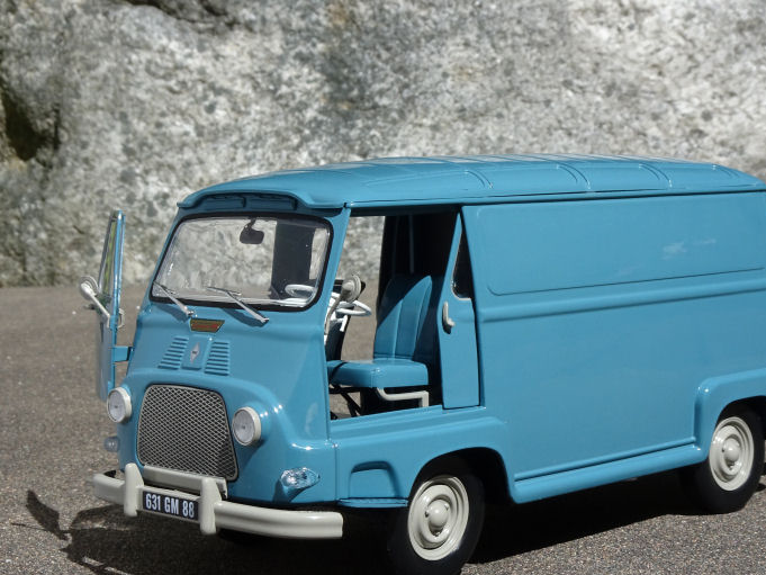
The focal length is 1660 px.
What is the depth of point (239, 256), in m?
0.433
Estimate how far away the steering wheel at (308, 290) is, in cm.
43.0
